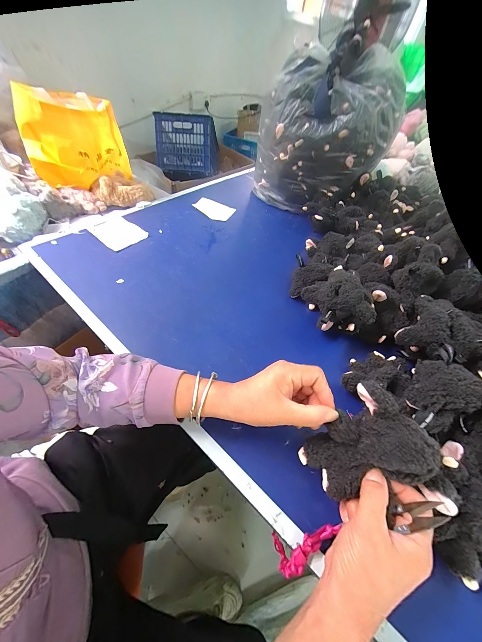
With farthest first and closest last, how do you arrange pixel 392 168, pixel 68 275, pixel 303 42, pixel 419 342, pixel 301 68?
pixel 392 168 > pixel 303 42 > pixel 301 68 > pixel 68 275 > pixel 419 342

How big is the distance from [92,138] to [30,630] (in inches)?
31.95

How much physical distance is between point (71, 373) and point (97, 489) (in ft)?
0.684

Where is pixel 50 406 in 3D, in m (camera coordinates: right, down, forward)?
(-0.215, 0.096, 0.255)

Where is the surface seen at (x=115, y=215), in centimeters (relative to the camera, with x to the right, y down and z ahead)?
(-35.1, -29.7, 63.6)

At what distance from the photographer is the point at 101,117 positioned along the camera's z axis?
1.796ft

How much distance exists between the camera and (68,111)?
1.555ft

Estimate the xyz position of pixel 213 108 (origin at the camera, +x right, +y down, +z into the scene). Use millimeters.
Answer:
(-202, -1576, 1676)

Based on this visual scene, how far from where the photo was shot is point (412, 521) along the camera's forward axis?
216 mm

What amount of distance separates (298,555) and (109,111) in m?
0.938

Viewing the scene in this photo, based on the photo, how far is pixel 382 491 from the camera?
22.4cm

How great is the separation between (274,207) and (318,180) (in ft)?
0.491

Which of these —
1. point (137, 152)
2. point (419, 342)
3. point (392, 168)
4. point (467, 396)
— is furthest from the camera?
point (137, 152)

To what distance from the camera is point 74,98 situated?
0.616 m

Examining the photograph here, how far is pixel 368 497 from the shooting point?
22.2 centimetres

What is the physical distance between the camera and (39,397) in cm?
24.4

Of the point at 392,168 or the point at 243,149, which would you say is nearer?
the point at 392,168

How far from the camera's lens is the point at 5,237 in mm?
516

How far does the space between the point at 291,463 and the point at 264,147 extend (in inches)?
31.16

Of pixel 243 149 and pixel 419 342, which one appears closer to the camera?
pixel 419 342

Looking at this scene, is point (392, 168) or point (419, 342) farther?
point (392, 168)

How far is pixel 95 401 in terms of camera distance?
0.290 m

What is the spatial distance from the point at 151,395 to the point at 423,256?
0.519 meters
